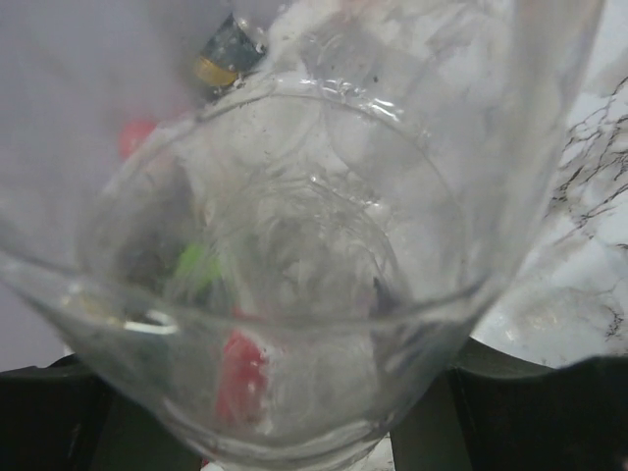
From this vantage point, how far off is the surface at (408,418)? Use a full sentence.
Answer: The surface at (408,418) has a depth from the camera of 0.090 m.
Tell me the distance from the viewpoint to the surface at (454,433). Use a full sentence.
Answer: The z-distance from the camera to the surface at (454,433) is 0.061 m.
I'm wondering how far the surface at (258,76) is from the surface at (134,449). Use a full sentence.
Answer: The vector from the surface at (134,449) to the surface at (258,76) has a length of 0.510 m.
